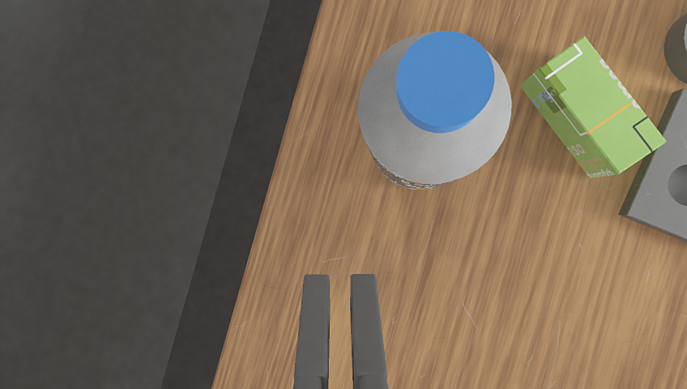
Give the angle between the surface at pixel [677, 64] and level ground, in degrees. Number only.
90

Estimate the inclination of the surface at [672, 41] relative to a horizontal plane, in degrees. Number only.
90

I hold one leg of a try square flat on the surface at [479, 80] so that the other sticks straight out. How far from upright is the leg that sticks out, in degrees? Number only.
0

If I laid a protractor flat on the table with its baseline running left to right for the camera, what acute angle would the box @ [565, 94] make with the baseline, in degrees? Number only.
55

